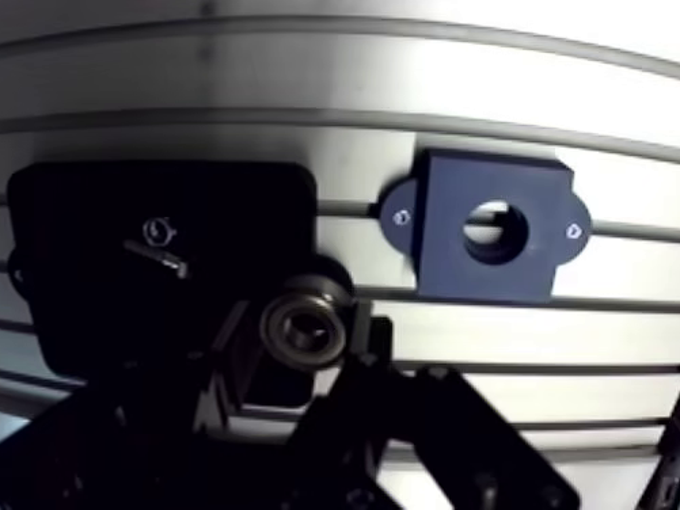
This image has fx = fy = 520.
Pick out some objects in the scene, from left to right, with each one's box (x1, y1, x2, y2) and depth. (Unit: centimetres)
- metal bolt: [124, 240, 189, 279]; 27.4 cm
- dark blue block: [381, 151, 590, 302]; 26.3 cm

